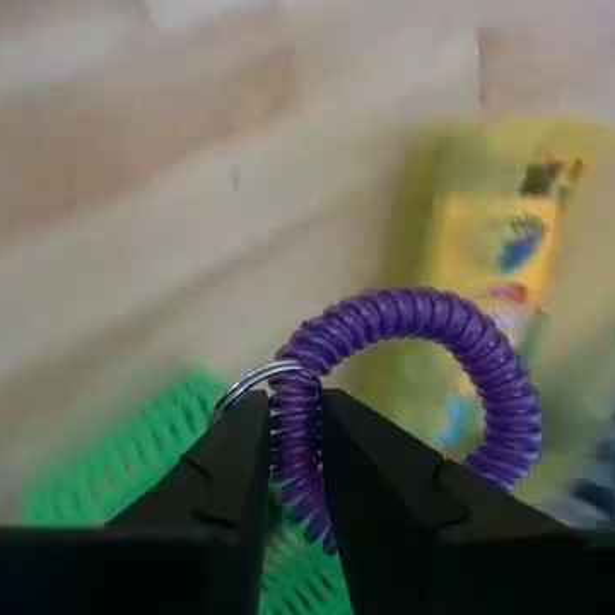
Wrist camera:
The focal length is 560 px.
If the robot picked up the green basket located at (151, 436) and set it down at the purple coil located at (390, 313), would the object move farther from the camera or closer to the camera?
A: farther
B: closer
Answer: B
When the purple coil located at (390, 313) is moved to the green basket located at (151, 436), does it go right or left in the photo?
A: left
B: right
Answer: A
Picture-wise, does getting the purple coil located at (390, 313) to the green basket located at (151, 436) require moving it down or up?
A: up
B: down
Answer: B
